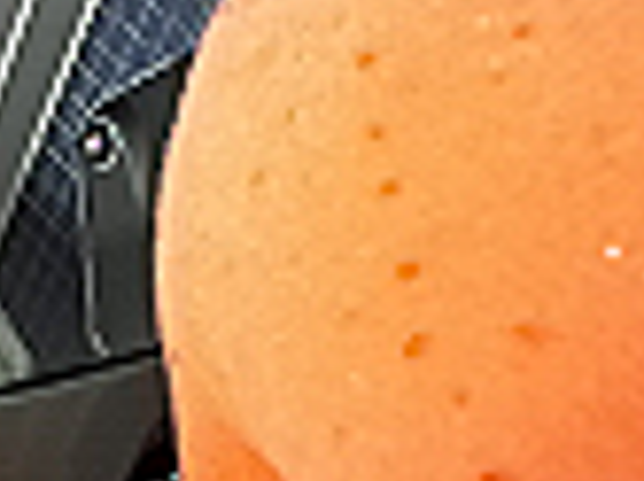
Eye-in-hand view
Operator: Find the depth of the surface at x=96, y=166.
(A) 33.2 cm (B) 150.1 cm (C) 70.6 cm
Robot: C
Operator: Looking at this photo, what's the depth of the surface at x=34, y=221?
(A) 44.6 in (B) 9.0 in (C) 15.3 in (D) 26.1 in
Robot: A
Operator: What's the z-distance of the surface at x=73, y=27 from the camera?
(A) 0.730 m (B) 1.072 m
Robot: B
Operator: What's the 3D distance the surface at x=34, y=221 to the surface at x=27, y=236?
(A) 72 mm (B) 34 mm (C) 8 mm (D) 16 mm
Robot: B
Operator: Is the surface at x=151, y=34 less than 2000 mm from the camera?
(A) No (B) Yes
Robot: B
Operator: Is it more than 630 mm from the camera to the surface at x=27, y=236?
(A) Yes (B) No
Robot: A
